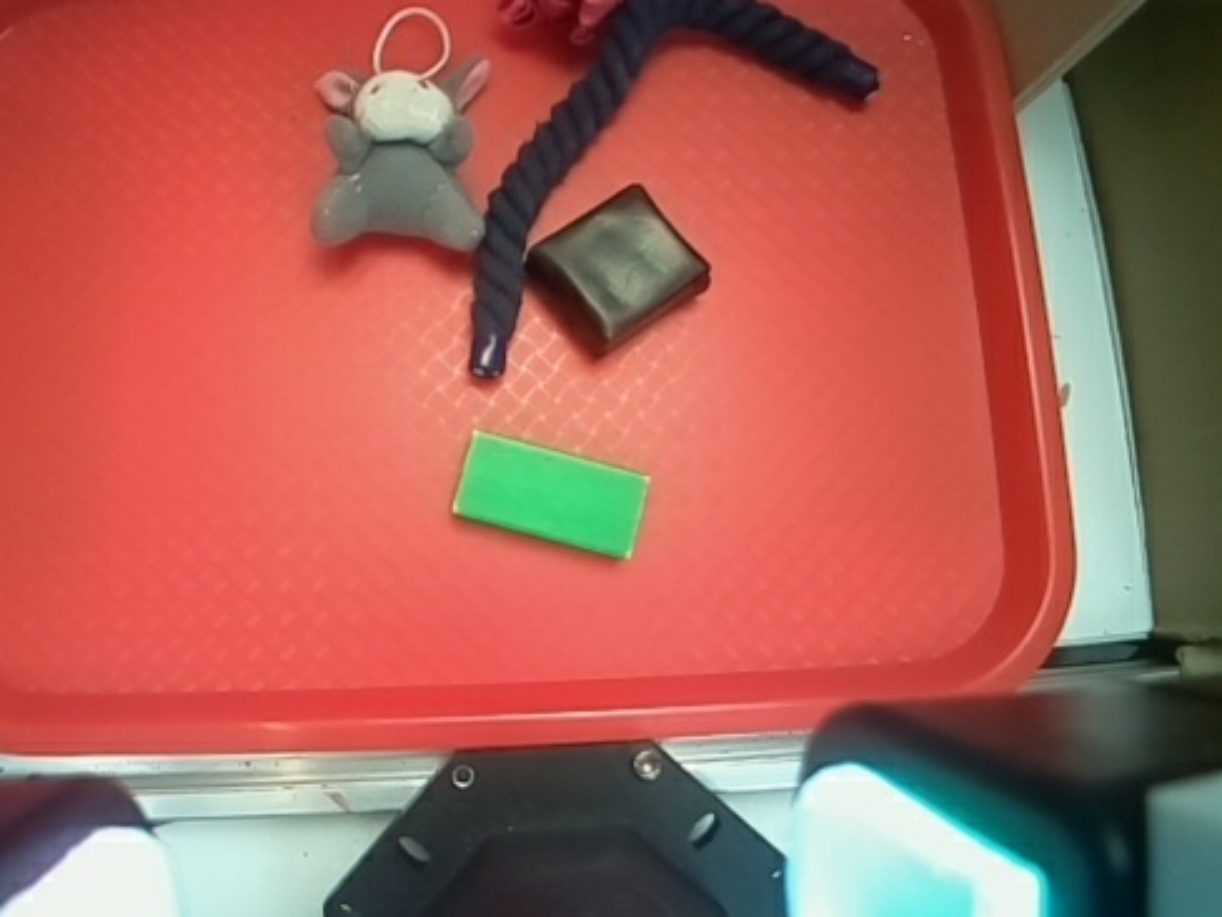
Q1. After img = np.fliplr(img), which side of the black block at [614, 266] is the grey plush mouse at [396, 159] on, left or right?
A) left
B) right
A1. B) right

Q2. Someone named the side of the black block at [614, 266] that the grey plush mouse at [396, 159] is on and got it wrong. Which side did they name, right or left?
A) left
B) right
A2. B) right

Q3. In a list sorted by increasing x-coordinate, would an object exactly at the image centre come after or before the big red tray at [236, 607]?
A) before
B) after
A3. B) after

